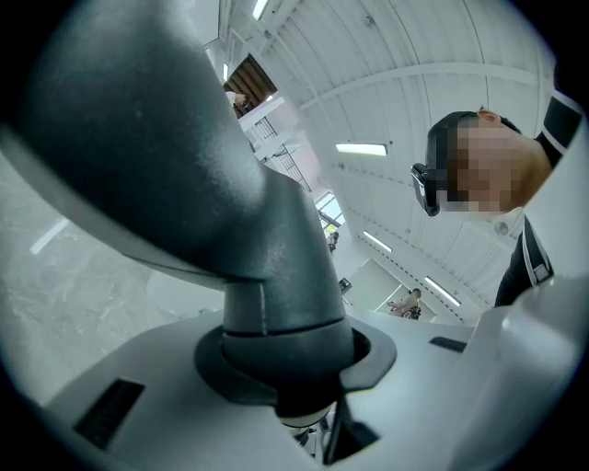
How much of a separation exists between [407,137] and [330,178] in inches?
109.32

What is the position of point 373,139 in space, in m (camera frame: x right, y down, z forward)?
(1.476, -1.804, 2.128)

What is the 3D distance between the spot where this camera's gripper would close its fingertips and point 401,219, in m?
3.973

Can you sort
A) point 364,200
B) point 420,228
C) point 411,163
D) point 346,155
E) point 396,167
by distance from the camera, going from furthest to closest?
point 364,200 > point 346,155 > point 420,228 > point 396,167 > point 411,163

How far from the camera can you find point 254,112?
8.889 feet

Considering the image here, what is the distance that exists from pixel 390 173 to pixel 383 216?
1.611 metres

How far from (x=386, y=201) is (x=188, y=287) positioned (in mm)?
3963

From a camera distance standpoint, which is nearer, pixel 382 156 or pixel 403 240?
pixel 382 156

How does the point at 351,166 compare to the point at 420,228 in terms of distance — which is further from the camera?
the point at 351,166

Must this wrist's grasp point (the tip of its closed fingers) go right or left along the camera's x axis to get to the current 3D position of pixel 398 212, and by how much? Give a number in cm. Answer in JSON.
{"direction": "right", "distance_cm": 253.0}

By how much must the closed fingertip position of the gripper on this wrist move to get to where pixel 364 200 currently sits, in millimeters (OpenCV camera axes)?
(2115, -1105, 3804)

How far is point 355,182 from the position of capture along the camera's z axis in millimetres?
3669

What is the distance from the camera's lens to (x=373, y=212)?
401.7cm

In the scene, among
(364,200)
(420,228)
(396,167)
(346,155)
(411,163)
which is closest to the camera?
(411,163)

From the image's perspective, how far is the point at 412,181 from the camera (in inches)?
79.84

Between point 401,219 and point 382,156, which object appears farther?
point 401,219

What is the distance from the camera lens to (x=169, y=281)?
0.450 meters

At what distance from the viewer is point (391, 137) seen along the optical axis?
1.776m

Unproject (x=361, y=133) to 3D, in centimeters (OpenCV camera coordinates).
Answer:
(131.1, -200.2, 225.5)

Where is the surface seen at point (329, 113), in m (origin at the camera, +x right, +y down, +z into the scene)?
(0.748, -2.672, 2.453)

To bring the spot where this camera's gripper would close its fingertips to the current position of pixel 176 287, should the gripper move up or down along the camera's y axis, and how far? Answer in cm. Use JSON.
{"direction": "down", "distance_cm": 17.4}

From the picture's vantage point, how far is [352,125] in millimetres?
2263

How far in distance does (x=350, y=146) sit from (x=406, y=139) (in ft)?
3.430

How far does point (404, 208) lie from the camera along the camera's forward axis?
2678 millimetres

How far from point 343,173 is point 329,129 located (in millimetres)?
1213

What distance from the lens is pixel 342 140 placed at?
9.249 ft

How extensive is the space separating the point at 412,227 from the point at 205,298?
4008 millimetres
